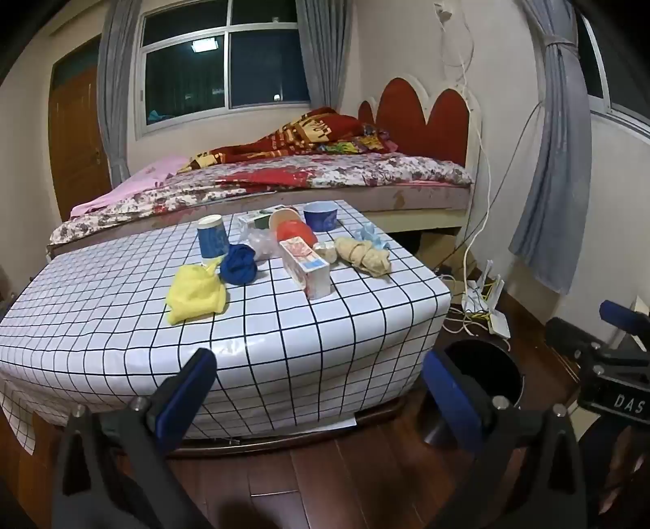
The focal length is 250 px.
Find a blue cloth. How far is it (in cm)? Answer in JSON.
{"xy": [238, 265], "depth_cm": 36.7}
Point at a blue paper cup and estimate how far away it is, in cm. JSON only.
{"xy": [319, 213], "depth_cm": 52.0}
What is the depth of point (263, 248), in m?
0.434
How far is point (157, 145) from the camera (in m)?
1.615
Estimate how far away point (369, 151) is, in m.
1.438
